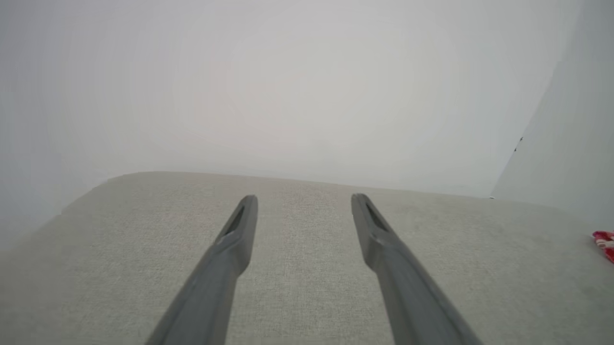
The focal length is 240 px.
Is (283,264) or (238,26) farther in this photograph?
(238,26)

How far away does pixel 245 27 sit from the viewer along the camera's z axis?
0.491 meters

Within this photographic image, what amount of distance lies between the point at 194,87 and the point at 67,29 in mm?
267

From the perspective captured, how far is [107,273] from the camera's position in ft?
0.802

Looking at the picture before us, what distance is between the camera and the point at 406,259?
0.069m

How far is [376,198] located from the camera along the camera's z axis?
44.1 centimetres

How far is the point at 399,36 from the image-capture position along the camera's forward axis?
1.746 feet

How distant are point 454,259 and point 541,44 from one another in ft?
2.115

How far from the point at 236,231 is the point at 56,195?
0.835 meters

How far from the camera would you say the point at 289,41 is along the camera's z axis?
512 millimetres

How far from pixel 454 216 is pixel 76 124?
83.5 centimetres

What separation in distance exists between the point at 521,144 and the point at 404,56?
0.483m

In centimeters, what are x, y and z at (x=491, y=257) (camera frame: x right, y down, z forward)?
(26.4, 13.2, 32.5)

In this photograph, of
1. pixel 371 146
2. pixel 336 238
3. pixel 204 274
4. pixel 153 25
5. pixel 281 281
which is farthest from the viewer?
pixel 371 146

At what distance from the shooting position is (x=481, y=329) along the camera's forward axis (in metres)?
0.230

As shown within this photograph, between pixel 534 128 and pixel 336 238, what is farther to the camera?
pixel 534 128

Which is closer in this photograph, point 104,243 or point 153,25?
point 104,243

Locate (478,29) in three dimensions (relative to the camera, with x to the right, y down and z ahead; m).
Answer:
(0.407, -0.318, 0.538)

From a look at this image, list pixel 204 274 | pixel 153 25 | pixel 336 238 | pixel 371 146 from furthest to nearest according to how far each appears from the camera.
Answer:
pixel 371 146, pixel 153 25, pixel 336 238, pixel 204 274

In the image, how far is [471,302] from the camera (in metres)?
0.256

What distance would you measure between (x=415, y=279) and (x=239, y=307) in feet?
0.710

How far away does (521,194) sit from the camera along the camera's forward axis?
0.751 meters

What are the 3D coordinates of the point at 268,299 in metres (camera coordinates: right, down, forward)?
(-0.037, 0.137, 0.236)
